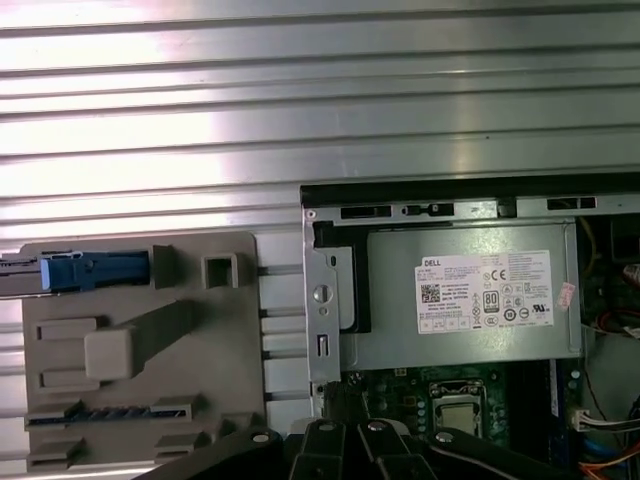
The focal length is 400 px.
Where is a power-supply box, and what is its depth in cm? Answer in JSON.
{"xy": [459, 299], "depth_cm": 21.9}
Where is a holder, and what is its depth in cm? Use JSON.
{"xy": [140, 341], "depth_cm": 24.2}
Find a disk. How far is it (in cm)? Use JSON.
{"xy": [94, 270], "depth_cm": 25.0}
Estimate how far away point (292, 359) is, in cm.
37.3
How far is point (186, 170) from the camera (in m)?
0.373
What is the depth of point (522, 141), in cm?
38.1
